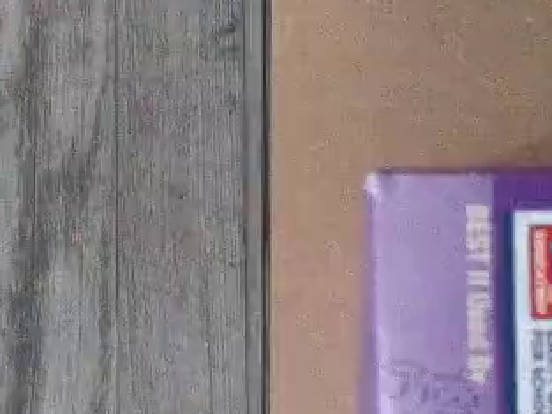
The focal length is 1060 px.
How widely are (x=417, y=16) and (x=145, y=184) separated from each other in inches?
4.95

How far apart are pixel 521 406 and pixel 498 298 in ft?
0.036

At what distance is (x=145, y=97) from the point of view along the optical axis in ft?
1.272

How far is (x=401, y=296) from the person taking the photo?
4.34 inches

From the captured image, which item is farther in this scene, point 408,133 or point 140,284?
point 140,284

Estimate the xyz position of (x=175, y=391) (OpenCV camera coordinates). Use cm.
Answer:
(-3.6, 6.7, 38.4)

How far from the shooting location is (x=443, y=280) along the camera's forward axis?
109 millimetres

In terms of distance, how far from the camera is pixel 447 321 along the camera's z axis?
0.358 ft

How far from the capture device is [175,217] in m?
0.386

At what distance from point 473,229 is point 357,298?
20.3cm

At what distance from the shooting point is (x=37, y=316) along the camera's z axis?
0.388m

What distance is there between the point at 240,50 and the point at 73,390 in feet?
0.452

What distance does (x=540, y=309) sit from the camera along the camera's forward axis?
10.8 cm

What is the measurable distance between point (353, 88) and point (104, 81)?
11.5 centimetres

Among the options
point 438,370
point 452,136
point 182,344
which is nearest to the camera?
point 438,370

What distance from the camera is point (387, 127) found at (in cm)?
31.2

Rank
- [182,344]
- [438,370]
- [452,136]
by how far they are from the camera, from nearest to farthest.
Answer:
[438,370] < [452,136] < [182,344]

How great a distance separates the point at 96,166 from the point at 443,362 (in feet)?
0.961

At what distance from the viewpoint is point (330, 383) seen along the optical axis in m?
0.311

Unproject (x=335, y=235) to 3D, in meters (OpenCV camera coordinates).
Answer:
(0.018, 0.008, 0.312)

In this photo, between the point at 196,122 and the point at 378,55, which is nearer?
the point at 378,55

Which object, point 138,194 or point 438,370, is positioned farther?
point 138,194

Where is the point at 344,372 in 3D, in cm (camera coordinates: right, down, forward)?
(2.0, 4.9, 31.1)
